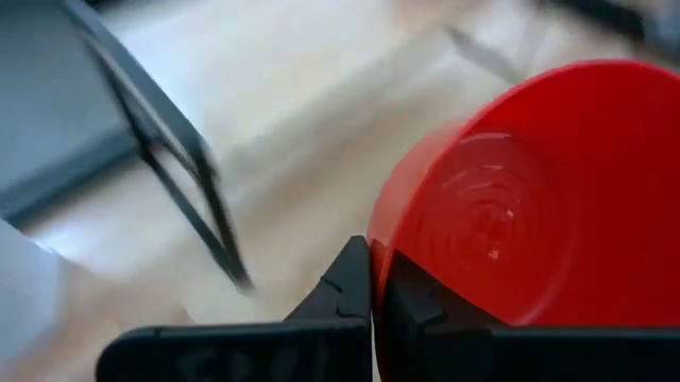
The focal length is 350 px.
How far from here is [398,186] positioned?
0.312ft

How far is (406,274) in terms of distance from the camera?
8.0cm

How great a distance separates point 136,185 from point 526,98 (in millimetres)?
393

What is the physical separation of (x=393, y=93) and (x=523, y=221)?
0.33 m

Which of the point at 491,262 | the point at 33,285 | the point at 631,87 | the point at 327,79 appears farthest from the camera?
the point at 327,79

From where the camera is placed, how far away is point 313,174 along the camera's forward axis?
1.254ft

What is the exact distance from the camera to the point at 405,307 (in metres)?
0.07

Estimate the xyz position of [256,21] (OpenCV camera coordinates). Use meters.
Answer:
(-0.131, -0.262, 0.519)

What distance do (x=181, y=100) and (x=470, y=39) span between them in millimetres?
406

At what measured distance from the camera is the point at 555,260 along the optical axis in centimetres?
14.2

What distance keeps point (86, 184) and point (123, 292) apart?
5.69 inches

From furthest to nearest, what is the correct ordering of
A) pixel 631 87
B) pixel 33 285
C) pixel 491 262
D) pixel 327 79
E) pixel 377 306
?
pixel 327 79 → pixel 33 285 → pixel 491 262 → pixel 631 87 → pixel 377 306

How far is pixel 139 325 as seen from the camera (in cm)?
30.5

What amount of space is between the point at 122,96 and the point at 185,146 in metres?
0.21

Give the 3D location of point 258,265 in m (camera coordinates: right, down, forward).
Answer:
(-0.081, 0.069, 0.332)

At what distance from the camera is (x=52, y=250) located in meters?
0.33

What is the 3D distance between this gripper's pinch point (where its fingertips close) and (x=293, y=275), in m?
0.23

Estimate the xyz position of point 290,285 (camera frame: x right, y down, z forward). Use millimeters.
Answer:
(-49, 85, 321)

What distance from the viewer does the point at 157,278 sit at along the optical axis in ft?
1.07

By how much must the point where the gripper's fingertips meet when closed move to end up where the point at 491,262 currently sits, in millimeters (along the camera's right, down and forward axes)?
(50, 9, 30)

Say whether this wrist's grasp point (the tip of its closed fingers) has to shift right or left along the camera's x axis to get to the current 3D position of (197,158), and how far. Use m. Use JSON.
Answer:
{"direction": "left", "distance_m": 0.090}

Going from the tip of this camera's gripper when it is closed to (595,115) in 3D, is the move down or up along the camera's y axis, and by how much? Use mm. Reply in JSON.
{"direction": "up", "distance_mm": 46}

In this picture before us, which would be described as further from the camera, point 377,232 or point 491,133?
point 491,133

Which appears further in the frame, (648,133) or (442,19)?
(442,19)

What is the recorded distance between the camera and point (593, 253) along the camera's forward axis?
0.451ft

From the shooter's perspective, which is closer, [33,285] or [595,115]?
[595,115]

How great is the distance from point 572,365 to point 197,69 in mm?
523
